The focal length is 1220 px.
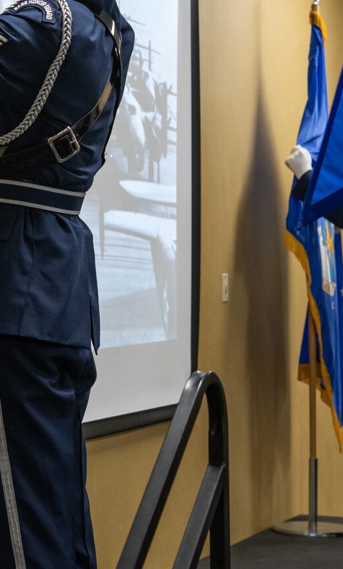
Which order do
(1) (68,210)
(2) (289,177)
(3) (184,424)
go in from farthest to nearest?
1. (2) (289,177)
2. (1) (68,210)
3. (3) (184,424)

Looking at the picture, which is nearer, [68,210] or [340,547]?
[68,210]

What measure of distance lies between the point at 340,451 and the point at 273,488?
0.38 meters

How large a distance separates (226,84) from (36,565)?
2989mm

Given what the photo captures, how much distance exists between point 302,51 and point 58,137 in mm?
3755

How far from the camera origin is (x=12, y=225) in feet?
6.66

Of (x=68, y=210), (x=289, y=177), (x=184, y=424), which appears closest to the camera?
(x=184, y=424)

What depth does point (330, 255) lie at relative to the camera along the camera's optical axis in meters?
4.97

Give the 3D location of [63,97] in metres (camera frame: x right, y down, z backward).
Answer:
(-0.18, -0.31, -2.03)

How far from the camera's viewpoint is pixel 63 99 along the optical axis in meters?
2.03

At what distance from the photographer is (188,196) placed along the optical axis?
4191 millimetres

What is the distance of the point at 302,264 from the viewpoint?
4.86m

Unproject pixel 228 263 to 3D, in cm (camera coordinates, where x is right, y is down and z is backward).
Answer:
(22, -8, -473)

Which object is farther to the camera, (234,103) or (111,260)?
(234,103)

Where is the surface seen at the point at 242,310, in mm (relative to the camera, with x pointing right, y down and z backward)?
(278, 100, -4864)

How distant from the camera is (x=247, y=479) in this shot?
4881mm

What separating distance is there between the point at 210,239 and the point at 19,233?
2550 mm

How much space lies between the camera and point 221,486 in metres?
1.62

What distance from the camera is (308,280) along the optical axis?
479 cm

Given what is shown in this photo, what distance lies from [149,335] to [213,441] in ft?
7.33

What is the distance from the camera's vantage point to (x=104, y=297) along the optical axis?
359cm

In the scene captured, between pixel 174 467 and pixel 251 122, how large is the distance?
3.65 m

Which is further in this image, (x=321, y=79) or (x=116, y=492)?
(x=321, y=79)
